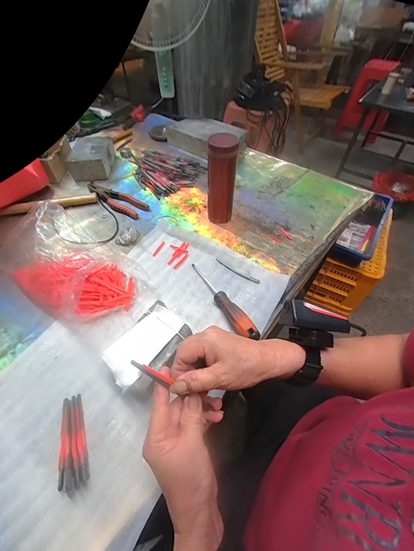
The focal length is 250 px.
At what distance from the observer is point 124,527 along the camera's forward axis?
0.267m

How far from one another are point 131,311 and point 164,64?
1267mm

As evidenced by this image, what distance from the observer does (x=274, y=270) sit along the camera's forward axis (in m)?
0.506

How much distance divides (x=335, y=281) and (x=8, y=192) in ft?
3.538

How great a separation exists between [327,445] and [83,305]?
0.400 m

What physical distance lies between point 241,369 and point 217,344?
0.112 ft

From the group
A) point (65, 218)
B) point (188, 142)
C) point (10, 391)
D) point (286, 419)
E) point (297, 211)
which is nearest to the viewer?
point (10, 391)

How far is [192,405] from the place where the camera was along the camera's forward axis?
0.257 m

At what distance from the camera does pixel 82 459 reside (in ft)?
1.017

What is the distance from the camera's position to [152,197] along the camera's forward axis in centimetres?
66.7

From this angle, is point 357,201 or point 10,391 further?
point 357,201

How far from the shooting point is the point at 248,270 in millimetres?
505

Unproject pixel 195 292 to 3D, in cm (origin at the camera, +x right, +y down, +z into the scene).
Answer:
(-2.3, 3.2, 47.4)

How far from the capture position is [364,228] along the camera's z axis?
40.95 inches

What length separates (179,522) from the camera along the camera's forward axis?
0.688 feet

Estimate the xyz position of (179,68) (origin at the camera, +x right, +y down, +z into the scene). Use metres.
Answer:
(-0.174, -1.335, 1.586)

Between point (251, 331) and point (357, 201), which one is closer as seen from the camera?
point (251, 331)

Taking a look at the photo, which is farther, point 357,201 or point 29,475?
point 357,201

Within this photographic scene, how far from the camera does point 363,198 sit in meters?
0.667

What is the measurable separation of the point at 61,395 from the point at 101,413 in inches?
2.73

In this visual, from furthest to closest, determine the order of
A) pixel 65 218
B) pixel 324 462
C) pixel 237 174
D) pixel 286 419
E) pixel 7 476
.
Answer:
pixel 237 174 > pixel 65 218 > pixel 286 419 > pixel 7 476 > pixel 324 462

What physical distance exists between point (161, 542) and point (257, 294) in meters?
0.347

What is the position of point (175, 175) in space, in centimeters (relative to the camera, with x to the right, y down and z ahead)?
(-8.9, -28.5, 70.0)
